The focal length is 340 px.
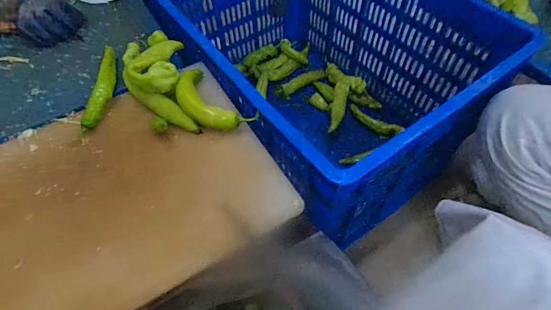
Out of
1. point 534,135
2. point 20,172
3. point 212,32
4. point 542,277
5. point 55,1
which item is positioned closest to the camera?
point 542,277

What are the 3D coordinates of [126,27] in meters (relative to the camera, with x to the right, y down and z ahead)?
(-0.310, -0.264, 0.707)

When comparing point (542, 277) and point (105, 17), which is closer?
point (542, 277)

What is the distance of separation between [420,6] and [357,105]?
0.318 meters

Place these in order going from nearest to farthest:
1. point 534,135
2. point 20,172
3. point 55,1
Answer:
point 534,135 → point 20,172 → point 55,1

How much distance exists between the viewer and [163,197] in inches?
20.82

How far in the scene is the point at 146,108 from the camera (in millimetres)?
582

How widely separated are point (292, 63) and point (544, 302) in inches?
35.73

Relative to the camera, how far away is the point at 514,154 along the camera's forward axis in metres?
0.484

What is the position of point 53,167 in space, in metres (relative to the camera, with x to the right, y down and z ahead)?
(-0.340, 0.019, 0.522)

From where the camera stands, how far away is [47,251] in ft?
1.513

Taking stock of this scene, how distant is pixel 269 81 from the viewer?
1.016 meters

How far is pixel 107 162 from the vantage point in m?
0.531

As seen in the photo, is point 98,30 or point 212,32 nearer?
point 98,30

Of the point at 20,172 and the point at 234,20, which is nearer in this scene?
the point at 20,172

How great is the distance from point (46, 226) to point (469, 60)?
80.2 cm

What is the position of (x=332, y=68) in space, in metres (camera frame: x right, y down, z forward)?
(0.176, -0.267, 1.050)

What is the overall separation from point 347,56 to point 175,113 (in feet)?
2.023

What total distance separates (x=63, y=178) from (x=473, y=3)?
76.3 centimetres

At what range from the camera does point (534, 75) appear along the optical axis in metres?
0.620

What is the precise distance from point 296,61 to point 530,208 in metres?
0.755

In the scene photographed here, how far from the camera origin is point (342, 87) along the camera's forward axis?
96.2 cm

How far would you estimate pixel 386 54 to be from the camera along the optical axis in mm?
867
